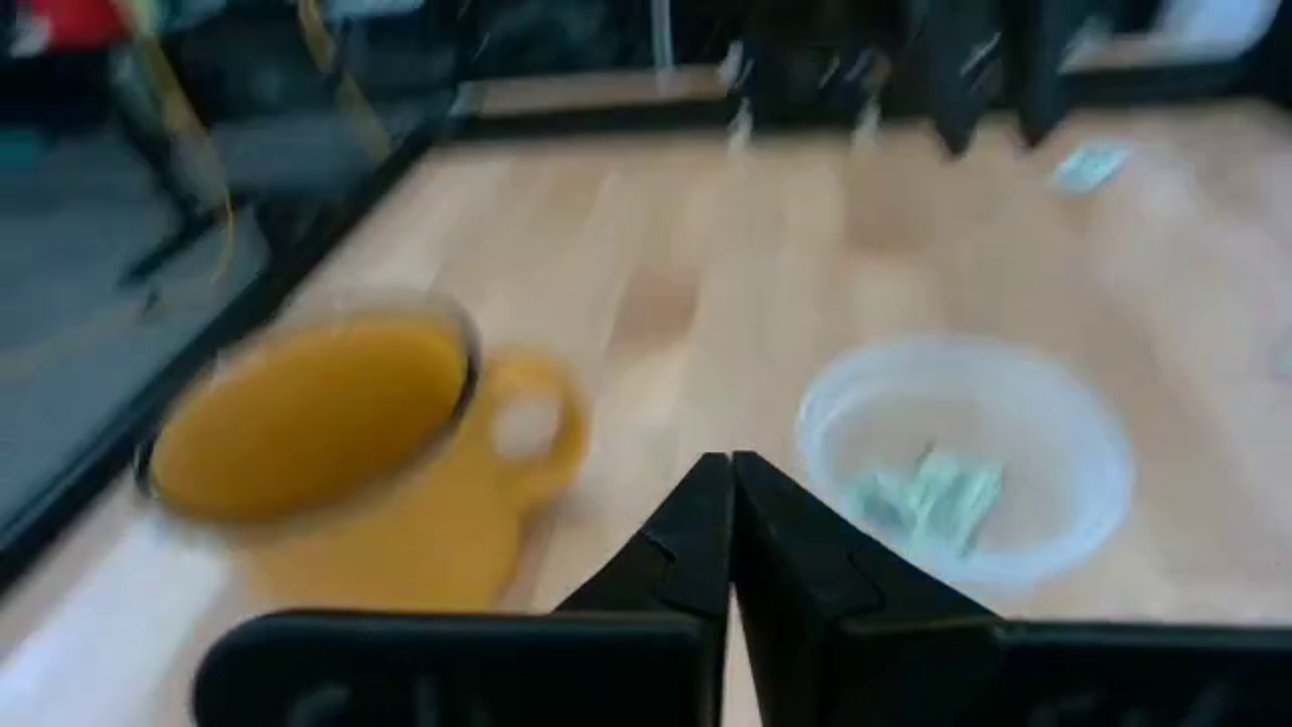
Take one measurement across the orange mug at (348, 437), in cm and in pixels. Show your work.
Physical size ≈ 13.5 cm
Endpoints: (224, 357), (519, 548)
Size in pixels = √((519 - 224)² + (548 - 357)²) = 351 px
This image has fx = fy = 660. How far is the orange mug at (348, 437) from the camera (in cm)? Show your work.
Depth = focal length × physical size / size in pixels = 660 × 13.5 / 351 = 25.4 cm
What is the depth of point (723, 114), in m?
0.612
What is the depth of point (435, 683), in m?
0.036
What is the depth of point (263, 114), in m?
3.102
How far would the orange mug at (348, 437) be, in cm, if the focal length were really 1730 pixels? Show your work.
Depth = focal length × physical size / size in pixels = 1730 × 13.5 / 351 = 66.5 cm
